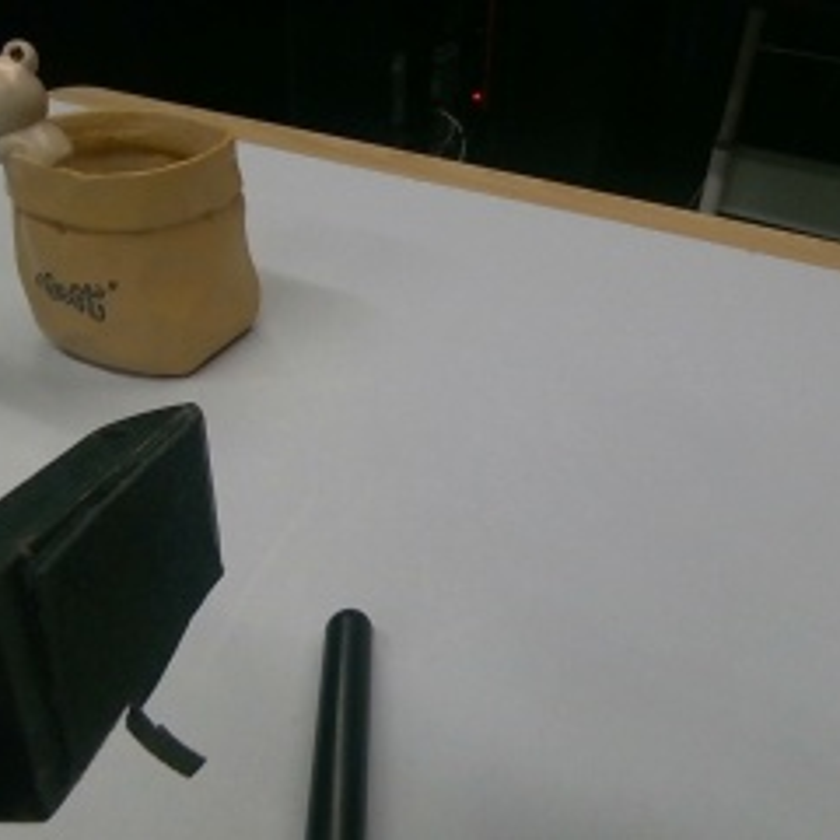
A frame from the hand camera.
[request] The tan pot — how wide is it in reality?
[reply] 7.6 cm
